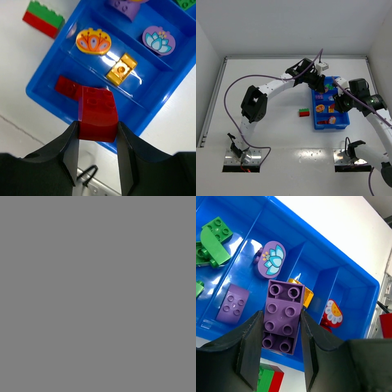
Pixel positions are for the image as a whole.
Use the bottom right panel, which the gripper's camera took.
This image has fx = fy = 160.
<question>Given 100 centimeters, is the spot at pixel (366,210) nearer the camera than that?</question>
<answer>Yep</answer>
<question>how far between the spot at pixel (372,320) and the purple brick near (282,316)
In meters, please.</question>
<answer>0.358 meters</answer>
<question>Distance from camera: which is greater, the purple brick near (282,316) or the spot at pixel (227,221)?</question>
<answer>The spot at pixel (227,221)</answer>
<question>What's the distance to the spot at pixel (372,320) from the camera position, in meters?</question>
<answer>0.421 meters</answer>
